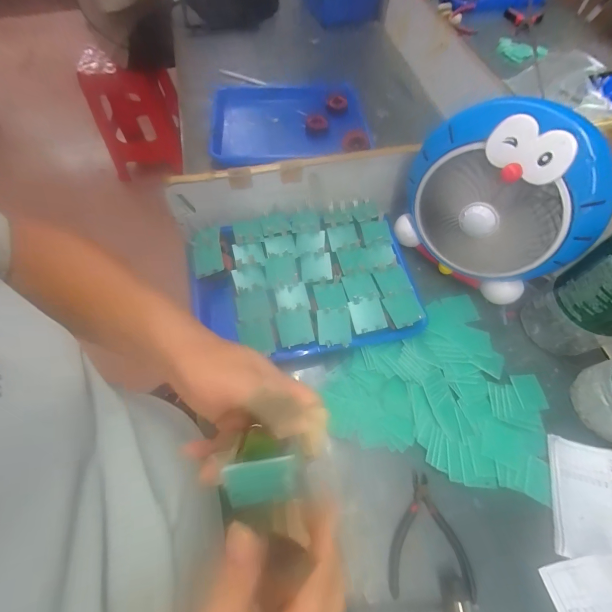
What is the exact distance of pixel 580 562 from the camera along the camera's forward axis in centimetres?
35.0

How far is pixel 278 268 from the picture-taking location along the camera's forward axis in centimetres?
49.8

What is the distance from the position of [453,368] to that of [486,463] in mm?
120

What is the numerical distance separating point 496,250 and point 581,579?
402 mm

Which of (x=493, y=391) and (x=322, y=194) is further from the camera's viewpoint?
(x=322, y=194)

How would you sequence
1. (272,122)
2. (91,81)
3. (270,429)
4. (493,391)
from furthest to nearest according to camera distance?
(91,81) > (272,122) > (493,391) > (270,429)

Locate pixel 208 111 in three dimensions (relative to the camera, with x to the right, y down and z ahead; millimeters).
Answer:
(-236, -473, 783)

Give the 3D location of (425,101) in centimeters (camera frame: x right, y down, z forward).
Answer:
(33.0, -56.4, 88.9)

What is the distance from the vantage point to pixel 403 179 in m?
0.55

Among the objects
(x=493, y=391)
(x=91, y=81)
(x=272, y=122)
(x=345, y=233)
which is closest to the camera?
(x=493, y=391)

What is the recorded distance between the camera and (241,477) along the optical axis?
217 millimetres

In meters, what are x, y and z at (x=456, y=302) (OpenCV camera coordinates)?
(0.244, -0.005, 0.522)

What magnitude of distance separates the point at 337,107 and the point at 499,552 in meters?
0.87

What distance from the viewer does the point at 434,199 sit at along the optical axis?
1.507 feet

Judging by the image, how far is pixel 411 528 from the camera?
37.1cm

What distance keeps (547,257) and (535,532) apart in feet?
1.07

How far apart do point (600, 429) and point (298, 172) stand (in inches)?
21.40

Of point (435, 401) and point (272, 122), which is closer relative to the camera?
point (435, 401)

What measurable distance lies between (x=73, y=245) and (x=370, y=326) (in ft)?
1.15

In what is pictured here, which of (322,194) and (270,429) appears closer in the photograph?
(270,429)

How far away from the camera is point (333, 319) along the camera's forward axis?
1.456 ft

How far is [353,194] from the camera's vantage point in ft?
1.81

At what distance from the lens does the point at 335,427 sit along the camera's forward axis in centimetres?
42.0
